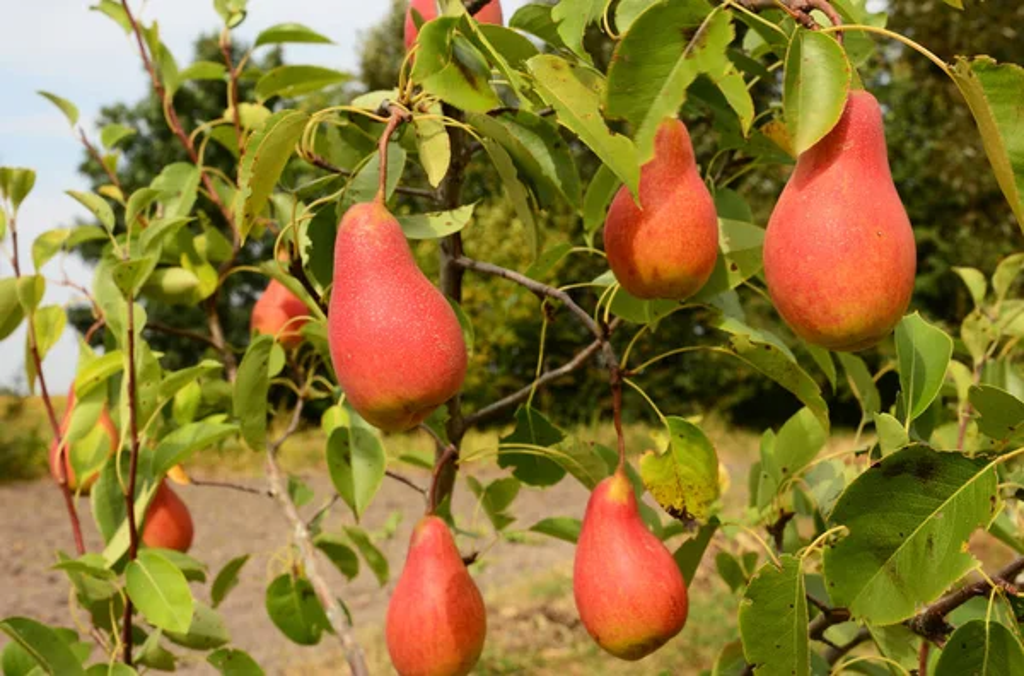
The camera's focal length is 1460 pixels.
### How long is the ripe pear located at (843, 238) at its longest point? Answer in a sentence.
In the real world, the longest dimension of the ripe pear located at (843, 238) is about 103 mm.

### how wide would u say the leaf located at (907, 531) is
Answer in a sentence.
The breadth of the leaf located at (907, 531) is about 59 mm.

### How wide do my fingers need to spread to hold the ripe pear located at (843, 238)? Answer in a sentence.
Side to side, the width of the ripe pear located at (843, 238) is about 61 mm.

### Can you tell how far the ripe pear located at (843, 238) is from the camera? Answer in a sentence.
From the look of it, the ripe pear located at (843, 238) is 585 mm from the camera.

